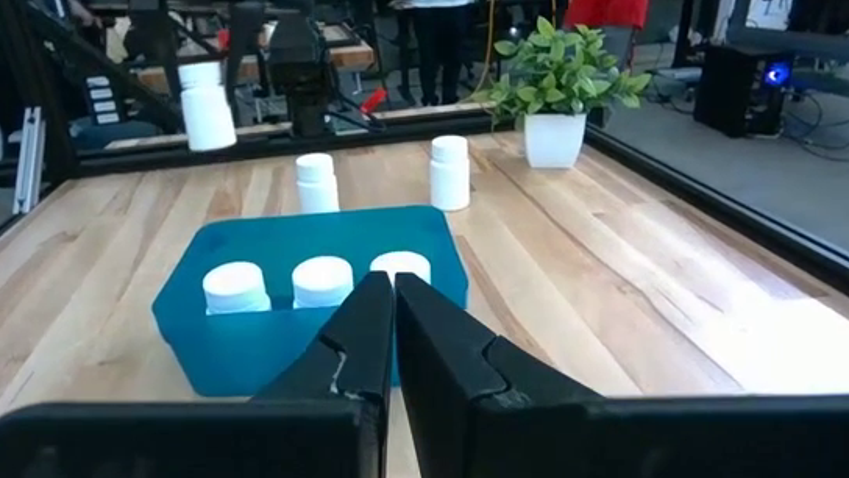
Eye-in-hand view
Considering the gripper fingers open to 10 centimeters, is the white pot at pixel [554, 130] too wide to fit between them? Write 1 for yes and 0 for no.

0

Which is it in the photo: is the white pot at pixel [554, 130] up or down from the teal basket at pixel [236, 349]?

Up.

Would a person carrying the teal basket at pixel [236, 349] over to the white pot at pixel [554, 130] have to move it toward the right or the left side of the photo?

Right.

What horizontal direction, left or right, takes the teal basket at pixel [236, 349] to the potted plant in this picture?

Right.

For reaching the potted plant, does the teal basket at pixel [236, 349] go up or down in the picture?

Up.

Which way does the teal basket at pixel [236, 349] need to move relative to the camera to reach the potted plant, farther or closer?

Farther.

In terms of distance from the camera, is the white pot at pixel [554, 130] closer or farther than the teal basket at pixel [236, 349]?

Farther.

